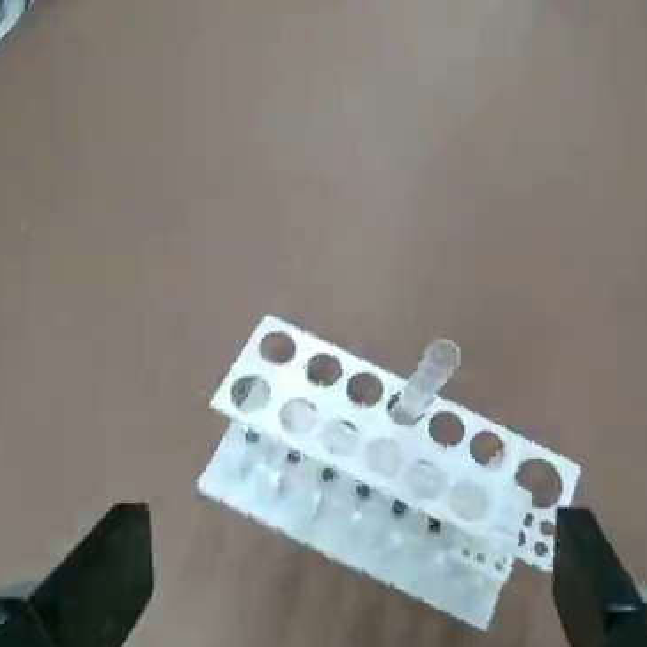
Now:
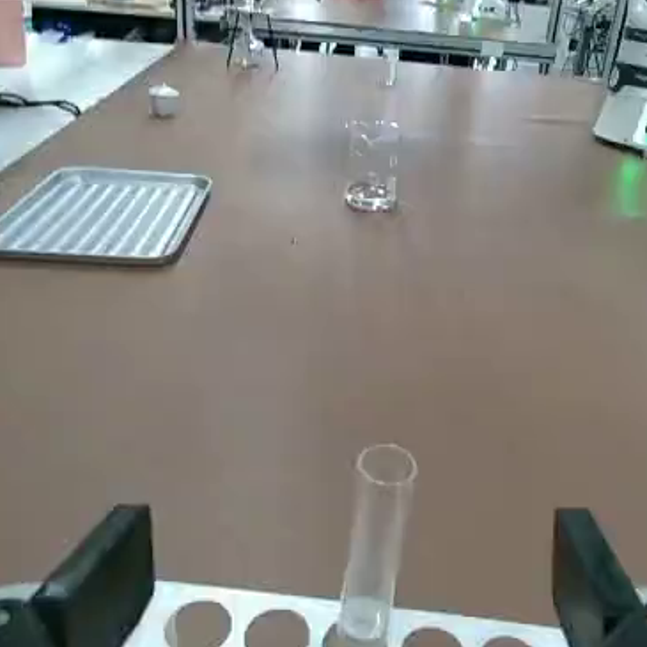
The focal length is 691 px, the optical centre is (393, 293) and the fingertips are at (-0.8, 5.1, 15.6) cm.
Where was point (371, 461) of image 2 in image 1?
[434, 350]
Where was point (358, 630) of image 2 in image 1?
[410, 403]
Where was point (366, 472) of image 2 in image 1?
[429, 354]
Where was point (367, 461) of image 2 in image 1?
[432, 349]
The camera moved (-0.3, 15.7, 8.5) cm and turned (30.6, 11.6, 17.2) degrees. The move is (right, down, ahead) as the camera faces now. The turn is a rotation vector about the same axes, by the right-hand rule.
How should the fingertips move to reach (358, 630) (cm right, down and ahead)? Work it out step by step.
Same point in image 1: (410, 403)
Lens distortion: small
Corrected for the turn = (410, 403) rotated by (-30.6, -11.6, -17.2) degrees = (361, 875)
Disparity in y = 875 - 630 = 245 px
Pixels from centre = 875 - 293 = 582 px
Depth = (focal length * move down - pixels from centre * move ahead) / disparity = (691 * 15.7 - 582 * 8.5) / 245 = (10848.7 - 4947) / 245 = 5901.7 / 245 = 24.1 cm
Right of the camera = (x - centre x) * depth / focal length = (358 - 393) * 24.1 / 691 = -1.2 cm
Down from the camera = (y - centre y) * depth / focal length = (630 - 293) * 24.1 / 691 = 11.8 cm
Offset = (right, down, depth) - fingertips = (-1.2, 11.8, 24.1) - (-0.8, 5.1, 15.6) = (-0.4, 6.7, 8.5) cm
If I closed now, would that point be between the fingertips? no
